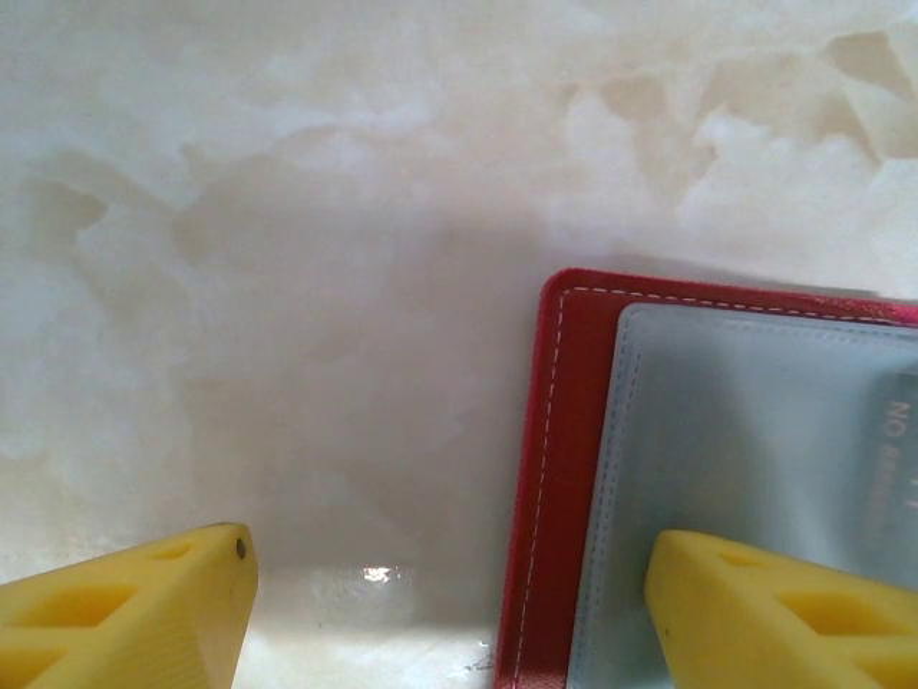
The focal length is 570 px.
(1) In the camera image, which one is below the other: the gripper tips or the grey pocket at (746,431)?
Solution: the gripper tips
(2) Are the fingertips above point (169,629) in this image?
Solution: yes
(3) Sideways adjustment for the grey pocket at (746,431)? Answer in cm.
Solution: right: 4.8
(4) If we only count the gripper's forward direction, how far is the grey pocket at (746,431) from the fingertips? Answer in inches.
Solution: 0.3
